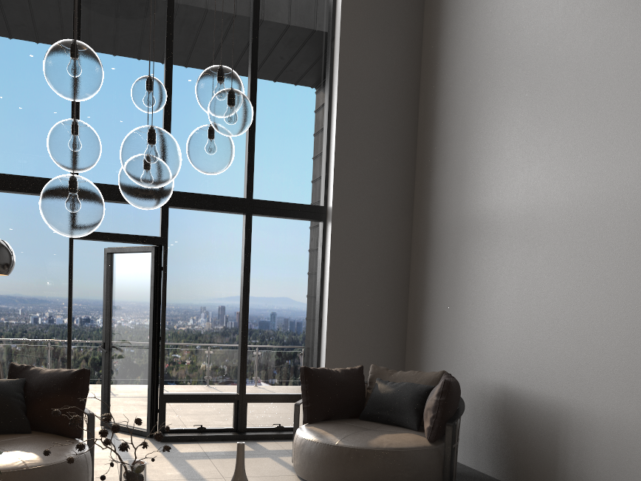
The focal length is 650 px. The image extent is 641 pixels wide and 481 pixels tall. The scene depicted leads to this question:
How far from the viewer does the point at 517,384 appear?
523 cm

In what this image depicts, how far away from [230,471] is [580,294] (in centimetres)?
308

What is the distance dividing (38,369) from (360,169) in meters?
3.92

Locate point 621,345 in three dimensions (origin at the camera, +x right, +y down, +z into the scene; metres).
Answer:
(2.00, 0.69, 4.25)

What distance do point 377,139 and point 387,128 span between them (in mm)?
162

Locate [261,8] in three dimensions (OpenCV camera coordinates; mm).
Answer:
(-620, -2362, 7256)

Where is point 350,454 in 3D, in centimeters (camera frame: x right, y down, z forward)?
(23, 159, 466)

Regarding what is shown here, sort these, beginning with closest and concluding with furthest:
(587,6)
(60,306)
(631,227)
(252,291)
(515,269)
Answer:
(631,227), (587,6), (515,269), (60,306), (252,291)

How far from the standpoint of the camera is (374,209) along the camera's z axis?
283 inches

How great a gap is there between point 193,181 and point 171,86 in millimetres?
924

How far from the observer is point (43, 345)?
620 centimetres

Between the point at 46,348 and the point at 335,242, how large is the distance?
10.2 ft

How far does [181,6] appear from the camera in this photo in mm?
6981

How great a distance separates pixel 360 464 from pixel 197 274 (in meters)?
2.96

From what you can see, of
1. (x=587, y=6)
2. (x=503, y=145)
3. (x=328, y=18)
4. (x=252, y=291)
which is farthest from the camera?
(x=328, y=18)

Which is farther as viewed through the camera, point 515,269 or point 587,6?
point 515,269

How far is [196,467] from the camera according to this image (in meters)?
5.26

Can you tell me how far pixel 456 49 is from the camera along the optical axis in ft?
22.4

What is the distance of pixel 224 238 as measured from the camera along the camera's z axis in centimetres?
689

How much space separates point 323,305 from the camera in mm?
7027

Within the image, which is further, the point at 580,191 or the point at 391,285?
the point at 391,285

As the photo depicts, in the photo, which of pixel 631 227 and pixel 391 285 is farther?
pixel 391 285

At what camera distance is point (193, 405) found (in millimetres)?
6583
